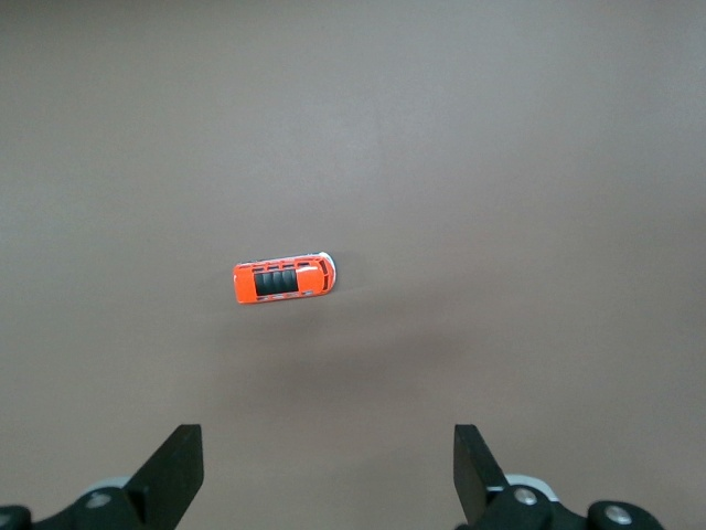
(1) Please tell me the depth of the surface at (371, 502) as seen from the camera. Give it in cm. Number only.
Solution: 60.4
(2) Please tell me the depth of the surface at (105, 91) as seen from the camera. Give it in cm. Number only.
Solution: 52.5
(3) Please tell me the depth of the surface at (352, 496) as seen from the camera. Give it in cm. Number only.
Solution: 60.2
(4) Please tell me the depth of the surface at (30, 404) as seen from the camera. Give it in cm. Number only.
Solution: 57.9
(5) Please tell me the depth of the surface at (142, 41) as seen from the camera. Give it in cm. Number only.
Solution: 51.7
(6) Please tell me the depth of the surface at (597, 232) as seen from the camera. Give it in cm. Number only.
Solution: 55.5
